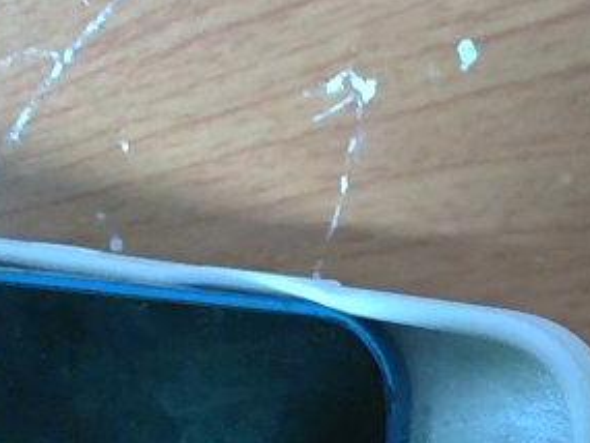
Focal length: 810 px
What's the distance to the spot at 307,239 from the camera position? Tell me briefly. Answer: 0.122 m, roughly.
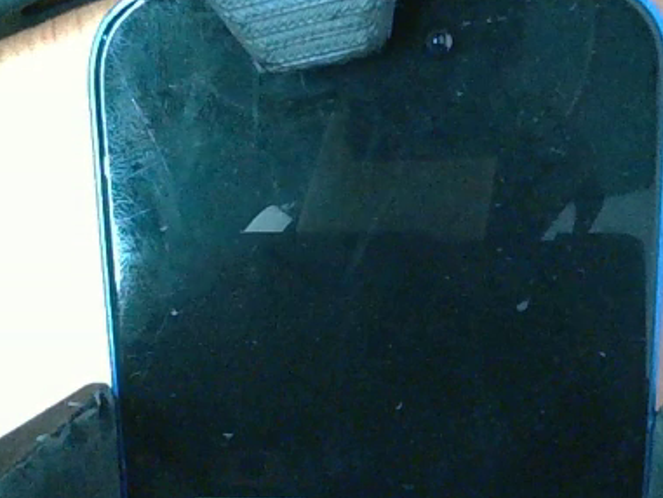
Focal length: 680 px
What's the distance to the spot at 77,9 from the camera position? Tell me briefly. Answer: 0.151 m, roughly.
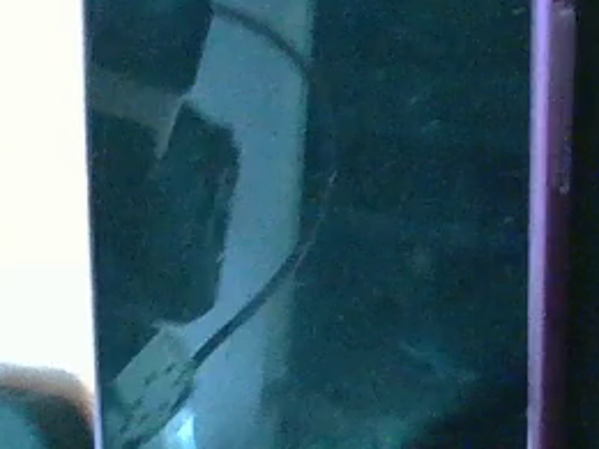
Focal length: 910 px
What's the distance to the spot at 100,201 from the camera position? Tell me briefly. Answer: 0.138 m, roughly.
